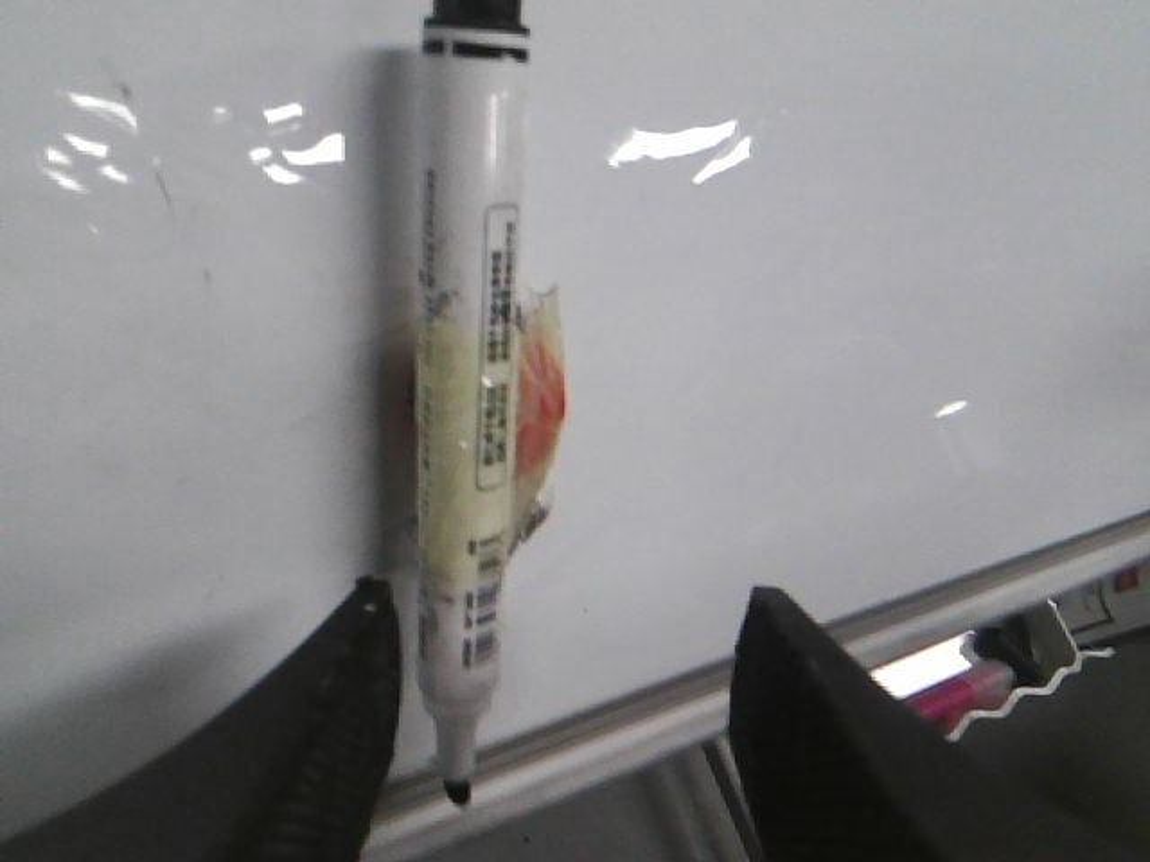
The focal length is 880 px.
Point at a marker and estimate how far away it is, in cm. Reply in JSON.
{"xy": [473, 40], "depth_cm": 12.1}
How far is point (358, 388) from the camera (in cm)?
15.5
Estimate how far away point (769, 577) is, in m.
0.230
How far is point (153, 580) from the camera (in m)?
0.148
